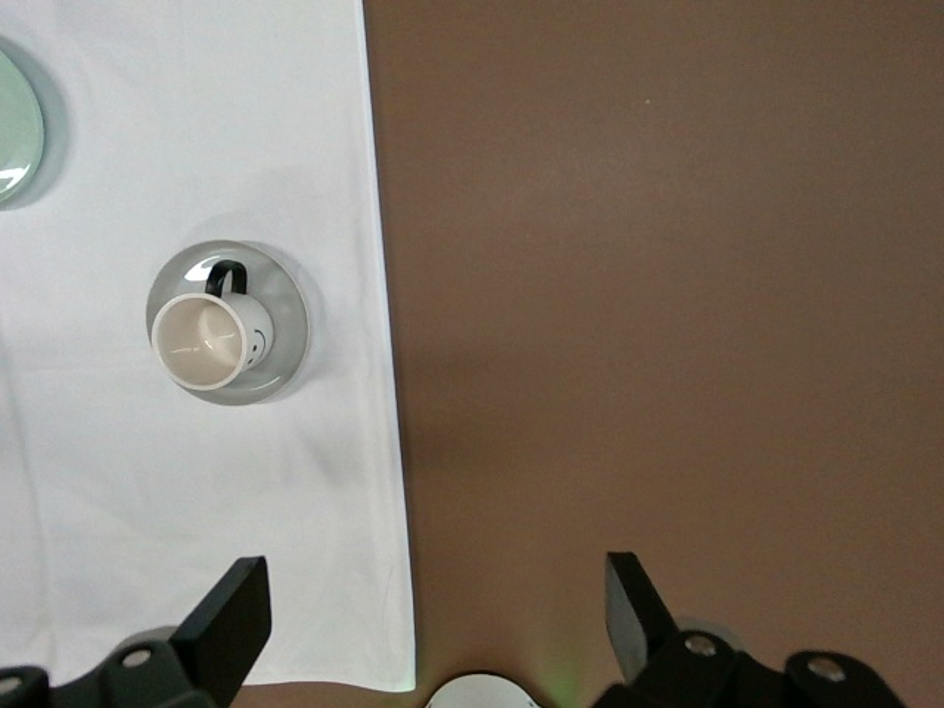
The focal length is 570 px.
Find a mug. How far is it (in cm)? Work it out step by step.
Location: (211, 335)
Edges: (161, 361), (256, 301)
Size in pixels = √((256 − 161)² + (361 − 301)²) = 112 px
Actual size ≈ 11.0 cm
Distance = focal length × actual size / size in pixels = 570 × 11.0 / 112 = 56.0 cm
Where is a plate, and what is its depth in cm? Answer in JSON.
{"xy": [185, 273], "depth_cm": 62.7}
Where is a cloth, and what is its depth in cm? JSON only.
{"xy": [204, 121], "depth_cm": 60.7}
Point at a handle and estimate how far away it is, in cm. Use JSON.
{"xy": [224, 266], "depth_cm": 58.3}
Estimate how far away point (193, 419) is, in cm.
66.5
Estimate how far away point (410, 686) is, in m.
0.703
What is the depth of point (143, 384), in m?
0.662
